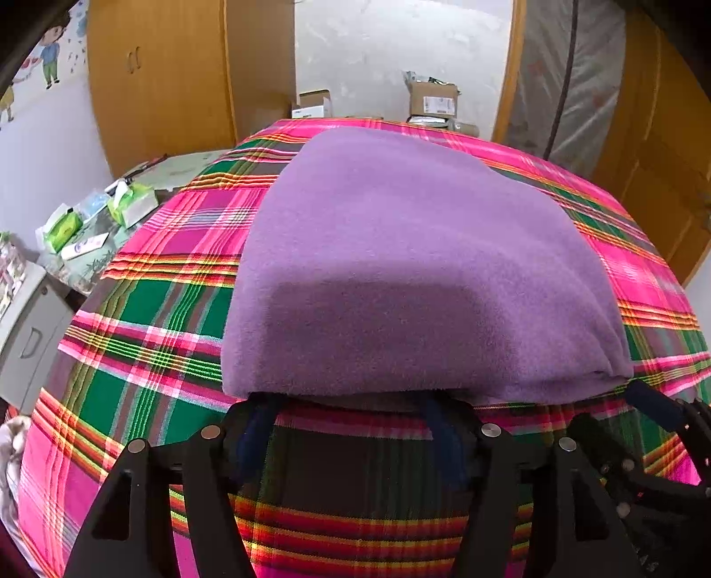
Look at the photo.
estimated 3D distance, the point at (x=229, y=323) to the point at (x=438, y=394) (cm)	8.6
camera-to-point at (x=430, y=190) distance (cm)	14.9
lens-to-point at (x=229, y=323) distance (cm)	10.2
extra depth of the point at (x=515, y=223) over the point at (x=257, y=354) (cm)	5.2
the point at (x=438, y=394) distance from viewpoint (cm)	9.6
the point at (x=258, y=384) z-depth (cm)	9.0
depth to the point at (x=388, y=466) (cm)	10.3
